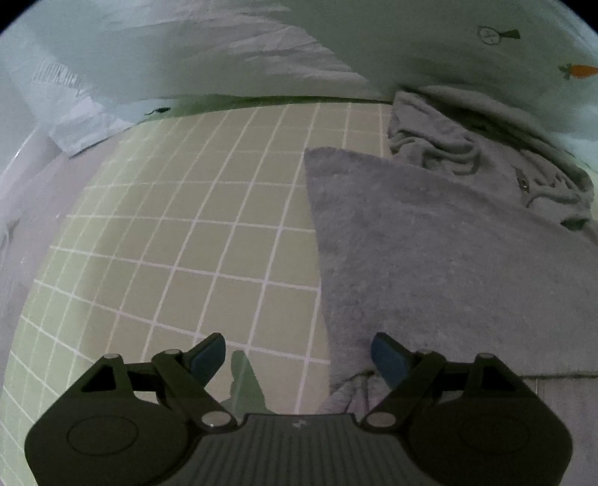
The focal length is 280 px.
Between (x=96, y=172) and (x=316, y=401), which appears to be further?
(x=96, y=172)

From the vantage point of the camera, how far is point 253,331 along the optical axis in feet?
0.57

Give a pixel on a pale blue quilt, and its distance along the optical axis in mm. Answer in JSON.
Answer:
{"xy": [262, 49], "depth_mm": 241}

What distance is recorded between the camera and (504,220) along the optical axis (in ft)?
0.58

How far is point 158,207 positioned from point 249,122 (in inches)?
5.75

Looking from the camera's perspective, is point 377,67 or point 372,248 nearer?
point 372,248

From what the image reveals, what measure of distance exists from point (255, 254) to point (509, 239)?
0.20 meters

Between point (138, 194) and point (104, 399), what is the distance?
0.822ft

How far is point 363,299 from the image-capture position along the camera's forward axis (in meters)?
0.17

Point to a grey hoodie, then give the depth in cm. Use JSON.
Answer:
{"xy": [430, 254], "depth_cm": 17.4}

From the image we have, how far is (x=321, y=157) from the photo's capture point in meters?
0.21

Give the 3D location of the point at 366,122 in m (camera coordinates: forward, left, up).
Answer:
(0.273, -0.074, 0.165)

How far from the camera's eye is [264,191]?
0.752ft

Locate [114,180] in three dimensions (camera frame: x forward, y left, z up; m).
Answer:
(0.269, 0.225, 0.109)

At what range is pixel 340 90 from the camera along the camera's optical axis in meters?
0.28

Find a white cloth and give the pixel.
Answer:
(22,180)

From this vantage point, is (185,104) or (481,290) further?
(185,104)

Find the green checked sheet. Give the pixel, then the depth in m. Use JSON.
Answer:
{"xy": [187, 224], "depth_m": 0.220}

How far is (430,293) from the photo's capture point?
0.16m

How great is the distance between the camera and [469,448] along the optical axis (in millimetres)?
43

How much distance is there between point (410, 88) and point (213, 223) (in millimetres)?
276
